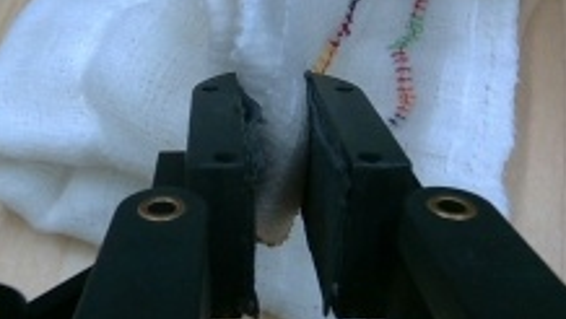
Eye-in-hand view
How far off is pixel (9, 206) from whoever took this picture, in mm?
~147 mm
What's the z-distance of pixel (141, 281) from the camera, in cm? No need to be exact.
~6 cm
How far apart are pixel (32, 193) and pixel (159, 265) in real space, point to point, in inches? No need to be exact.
~4 in
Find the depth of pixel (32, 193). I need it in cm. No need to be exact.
~14 cm
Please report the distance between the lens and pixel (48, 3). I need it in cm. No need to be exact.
~14 cm
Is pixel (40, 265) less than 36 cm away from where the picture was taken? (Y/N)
Y
